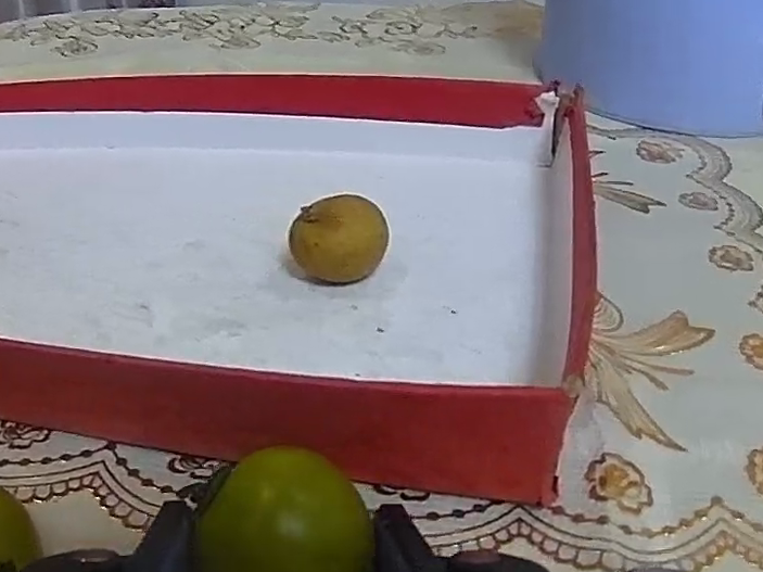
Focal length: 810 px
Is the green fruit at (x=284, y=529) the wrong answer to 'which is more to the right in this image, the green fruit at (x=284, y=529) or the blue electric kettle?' yes
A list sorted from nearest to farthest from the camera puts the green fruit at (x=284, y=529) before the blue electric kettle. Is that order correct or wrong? correct
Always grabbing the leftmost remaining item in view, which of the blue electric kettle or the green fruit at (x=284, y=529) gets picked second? the blue electric kettle
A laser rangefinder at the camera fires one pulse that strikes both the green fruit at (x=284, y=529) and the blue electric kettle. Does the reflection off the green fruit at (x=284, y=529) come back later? no
